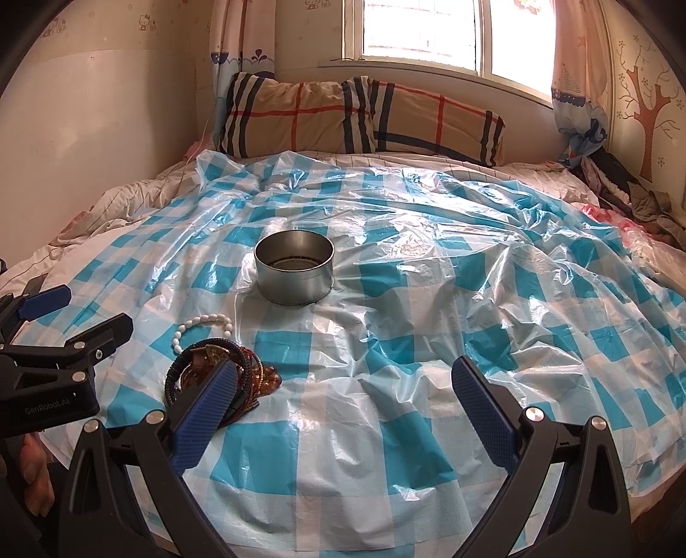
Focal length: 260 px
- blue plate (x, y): not found
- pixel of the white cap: can't see any white cap
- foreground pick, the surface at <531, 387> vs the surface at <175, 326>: surface at <531, 387>
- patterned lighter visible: no
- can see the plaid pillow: yes
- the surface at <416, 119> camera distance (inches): 33.5
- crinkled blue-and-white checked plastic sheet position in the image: <428, 300>
